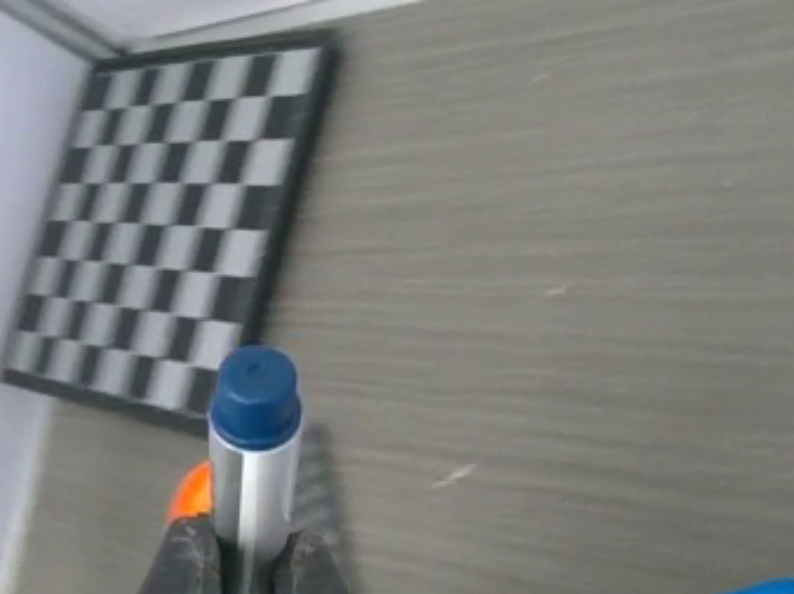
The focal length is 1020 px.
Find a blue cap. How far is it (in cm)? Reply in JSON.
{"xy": [252, 407], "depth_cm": 11.1}
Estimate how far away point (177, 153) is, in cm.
82.8
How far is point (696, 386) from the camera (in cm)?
52.9
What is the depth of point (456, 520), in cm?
60.9
